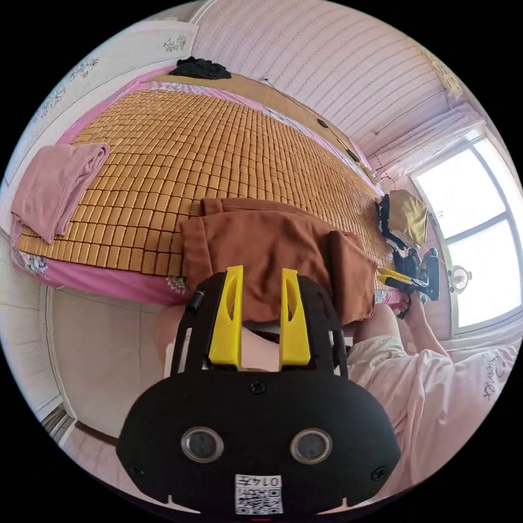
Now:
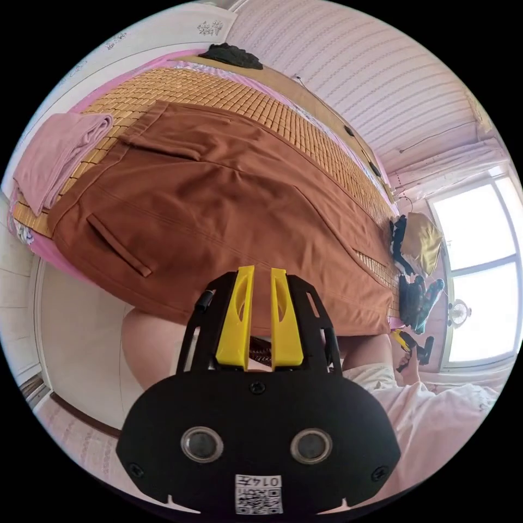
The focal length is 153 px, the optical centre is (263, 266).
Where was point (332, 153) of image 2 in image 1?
[309, 149]
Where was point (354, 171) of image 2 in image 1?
[333, 161]
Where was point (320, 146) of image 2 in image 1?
[296, 144]
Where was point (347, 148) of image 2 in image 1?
[323, 141]
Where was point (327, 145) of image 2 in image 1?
[303, 142]
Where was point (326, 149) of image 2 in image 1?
[303, 146]
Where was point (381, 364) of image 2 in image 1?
[389, 335]
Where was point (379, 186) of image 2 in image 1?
[360, 171]
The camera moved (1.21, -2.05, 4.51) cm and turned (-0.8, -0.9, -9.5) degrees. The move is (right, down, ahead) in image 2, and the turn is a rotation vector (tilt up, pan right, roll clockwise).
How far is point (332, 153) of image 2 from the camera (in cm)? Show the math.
In image 1: (309, 149)
Lens distortion: too large to triangulate
Depth ≈ 61.5 cm
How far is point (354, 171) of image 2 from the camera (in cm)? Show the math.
In image 1: (333, 161)
Lens distortion: too large to triangulate
Depth ≈ 72.8 cm
